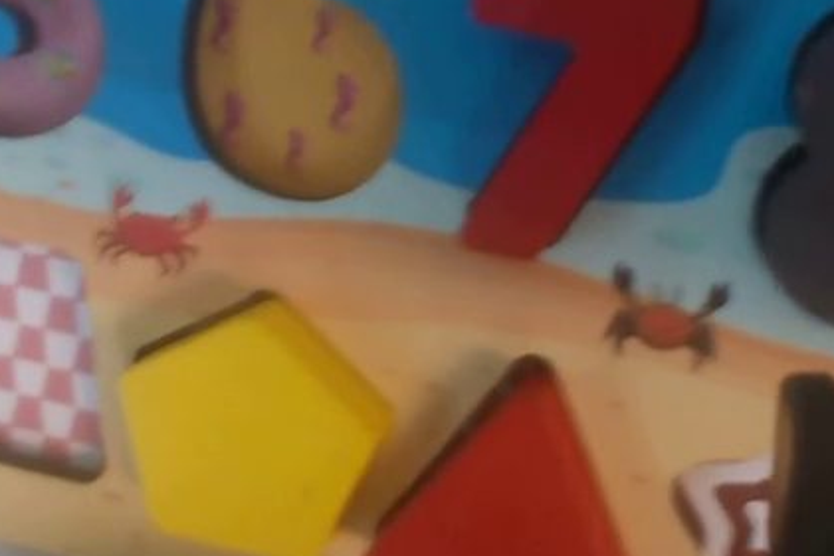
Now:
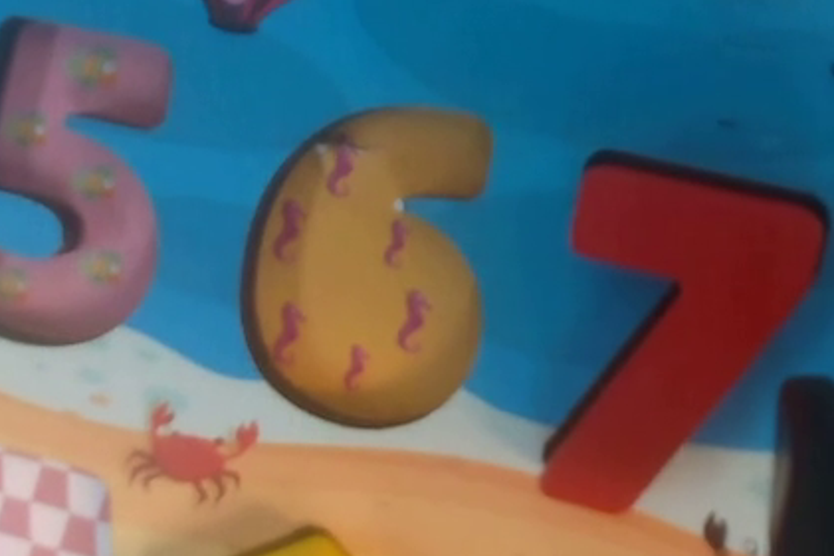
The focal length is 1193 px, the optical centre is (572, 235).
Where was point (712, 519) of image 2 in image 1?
[619, 268]
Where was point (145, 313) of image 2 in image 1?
[98, 103]
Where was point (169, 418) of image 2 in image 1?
[129, 199]
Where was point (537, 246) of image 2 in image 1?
[448, 23]
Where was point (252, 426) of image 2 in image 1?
[204, 203]
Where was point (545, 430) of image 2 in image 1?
[465, 193]
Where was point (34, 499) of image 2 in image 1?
[19, 283]
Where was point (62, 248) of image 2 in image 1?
[19, 48]
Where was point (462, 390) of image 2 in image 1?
[389, 162]
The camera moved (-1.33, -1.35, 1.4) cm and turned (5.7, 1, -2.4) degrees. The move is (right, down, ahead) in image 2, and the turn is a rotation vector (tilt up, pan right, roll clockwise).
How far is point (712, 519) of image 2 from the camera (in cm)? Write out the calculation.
Match in image 1: (619, 268)
Lens distortion: small
With the camera's turn undone = (619, 268) rotated by (-5.7, -1, 2.4) degrees = (595, 389)
Shift in y = 389 - 519 = -130 px
Pixels from centre = 389 - 235 = 154 px
Depth = (focal length * move down - pixels from centre * move ahead) / shift = (1193 * (-1.35) - 154 * 1.4) / (-130) = (-1610.55 - 215.6) / (-130) = -1826.15 / (-130) = 14.0 cm
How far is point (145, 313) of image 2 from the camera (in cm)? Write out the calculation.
Match in image 1: (98, 103)
Lens distortion: small
With the camera's turn undone = (98, 103) rotated by (-5.7, -1, 2.4) degrees = (81, 202)
Shift in y = 202 - 313 = -111 px
Pixels from centre = 202 - 235 = -33 px
Depth = (focal length * move down - pixels from centre * move ahead) / shift = (1193 * (-1.35) - (-33) * 1.4) / (-111) = (-1610.55 - (-46.2)) / (-111) = -1564.35 / (-111) = 14.1 cm
